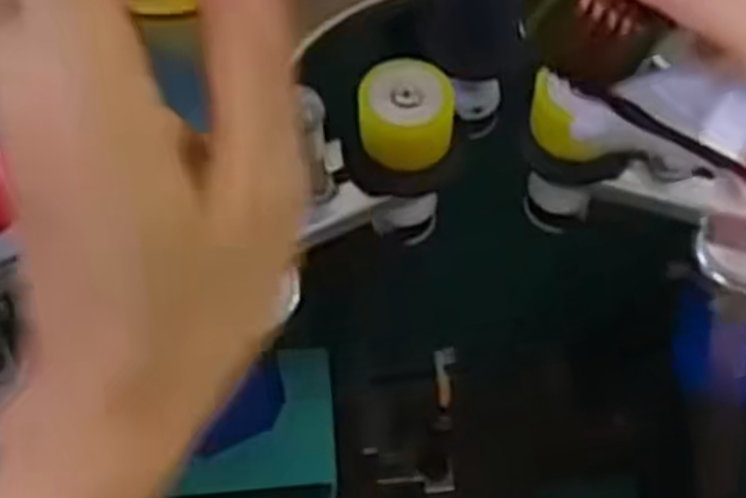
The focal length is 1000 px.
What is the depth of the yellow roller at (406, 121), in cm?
37.8
